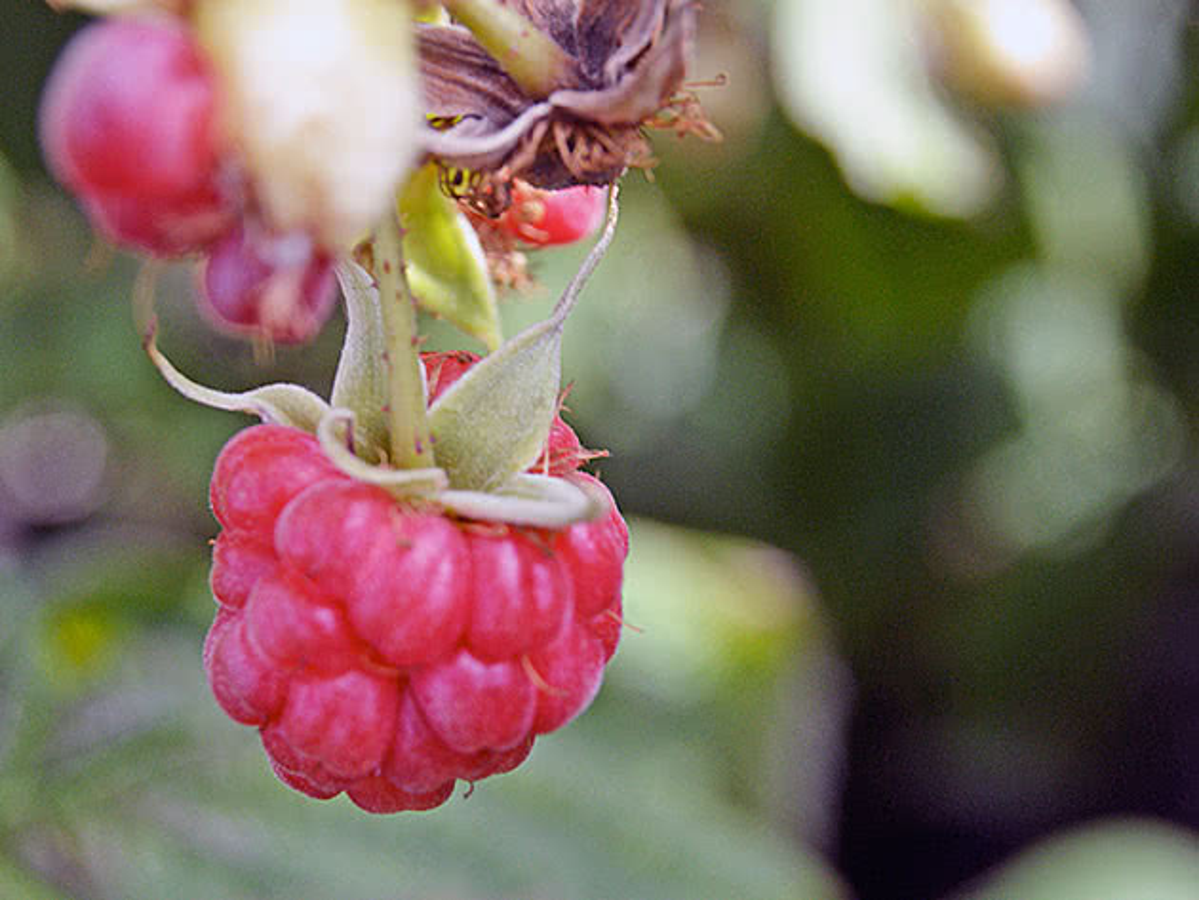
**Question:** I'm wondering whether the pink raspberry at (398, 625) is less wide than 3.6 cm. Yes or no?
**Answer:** Yes

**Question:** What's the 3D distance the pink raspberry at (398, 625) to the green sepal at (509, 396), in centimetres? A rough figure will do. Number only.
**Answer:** 1

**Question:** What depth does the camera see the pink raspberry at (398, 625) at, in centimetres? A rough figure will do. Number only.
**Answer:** 9

